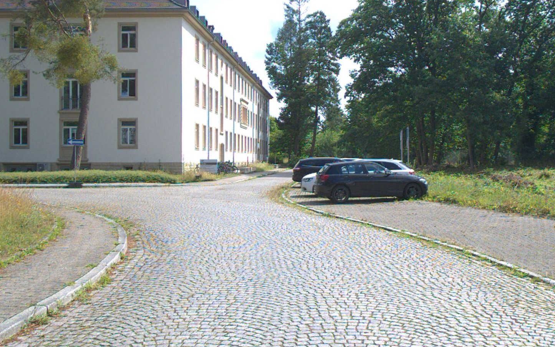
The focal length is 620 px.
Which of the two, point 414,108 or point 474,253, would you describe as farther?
point 414,108

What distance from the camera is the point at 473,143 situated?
68.7 meters

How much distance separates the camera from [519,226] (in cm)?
1425

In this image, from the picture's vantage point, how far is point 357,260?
932 centimetres

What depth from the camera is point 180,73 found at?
156 ft

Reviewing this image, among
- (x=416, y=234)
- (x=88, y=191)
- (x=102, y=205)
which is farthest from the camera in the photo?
(x=88, y=191)

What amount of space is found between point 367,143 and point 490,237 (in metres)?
58.4

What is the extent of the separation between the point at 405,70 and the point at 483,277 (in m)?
61.7

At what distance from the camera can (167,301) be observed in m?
6.84

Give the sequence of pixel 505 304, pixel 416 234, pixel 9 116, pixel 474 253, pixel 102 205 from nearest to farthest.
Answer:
pixel 505 304, pixel 474 253, pixel 416 234, pixel 102 205, pixel 9 116

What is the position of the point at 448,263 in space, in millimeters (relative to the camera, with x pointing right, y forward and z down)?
(2557, 9160, 1289)

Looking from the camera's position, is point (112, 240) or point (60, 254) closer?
point (60, 254)

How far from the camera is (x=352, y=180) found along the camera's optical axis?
73.2 feet

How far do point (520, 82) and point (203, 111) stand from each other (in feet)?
118

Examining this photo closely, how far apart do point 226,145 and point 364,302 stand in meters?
61.9

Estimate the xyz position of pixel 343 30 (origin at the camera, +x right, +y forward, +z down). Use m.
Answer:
(7.60, 71.08, -15.74)

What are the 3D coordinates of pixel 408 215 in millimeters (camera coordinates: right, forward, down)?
(3675, 17287, 1136)

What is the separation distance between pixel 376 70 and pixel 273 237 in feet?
179

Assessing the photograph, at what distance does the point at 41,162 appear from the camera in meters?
48.4

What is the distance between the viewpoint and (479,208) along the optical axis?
61.5 feet

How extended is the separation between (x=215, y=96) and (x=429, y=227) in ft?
161

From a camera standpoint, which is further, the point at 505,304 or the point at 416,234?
the point at 416,234

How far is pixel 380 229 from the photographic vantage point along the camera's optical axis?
13897 millimetres
